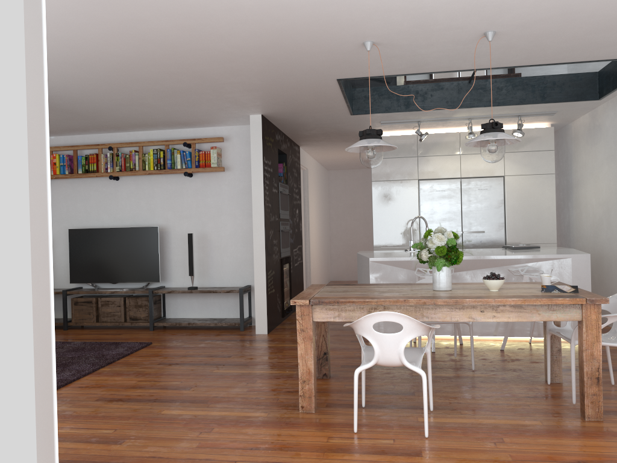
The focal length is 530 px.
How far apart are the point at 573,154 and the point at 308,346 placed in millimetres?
5330

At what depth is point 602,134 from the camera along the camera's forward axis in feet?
19.9

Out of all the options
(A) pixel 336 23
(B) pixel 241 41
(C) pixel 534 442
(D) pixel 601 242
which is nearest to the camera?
(C) pixel 534 442

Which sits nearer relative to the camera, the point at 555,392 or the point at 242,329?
the point at 555,392

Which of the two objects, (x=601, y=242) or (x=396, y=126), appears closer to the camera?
(x=601, y=242)

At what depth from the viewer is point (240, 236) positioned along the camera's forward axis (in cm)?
670

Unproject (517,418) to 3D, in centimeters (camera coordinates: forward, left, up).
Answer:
(325, -127, -114)

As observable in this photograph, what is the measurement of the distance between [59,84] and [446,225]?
4958 millimetres

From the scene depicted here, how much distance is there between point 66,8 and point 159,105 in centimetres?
244

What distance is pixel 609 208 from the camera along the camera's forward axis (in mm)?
5922

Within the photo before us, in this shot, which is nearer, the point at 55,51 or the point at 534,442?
the point at 534,442

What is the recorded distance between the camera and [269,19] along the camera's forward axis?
11.0 ft

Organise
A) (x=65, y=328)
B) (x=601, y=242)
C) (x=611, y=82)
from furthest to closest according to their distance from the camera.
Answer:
(x=65, y=328)
(x=601, y=242)
(x=611, y=82)

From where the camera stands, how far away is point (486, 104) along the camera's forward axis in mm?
5976

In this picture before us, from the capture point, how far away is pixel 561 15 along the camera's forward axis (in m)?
3.43

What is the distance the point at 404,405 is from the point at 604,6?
2812mm

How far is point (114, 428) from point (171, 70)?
2.74m

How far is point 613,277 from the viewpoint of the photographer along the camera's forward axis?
5.87 m

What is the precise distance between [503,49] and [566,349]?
2808 mm

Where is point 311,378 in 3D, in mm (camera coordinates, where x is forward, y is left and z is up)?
(3442, -21, -949)

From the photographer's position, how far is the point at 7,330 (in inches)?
65.9

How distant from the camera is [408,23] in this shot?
11.4ft

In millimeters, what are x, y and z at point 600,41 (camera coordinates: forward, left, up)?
(3927, -2146, 1397)
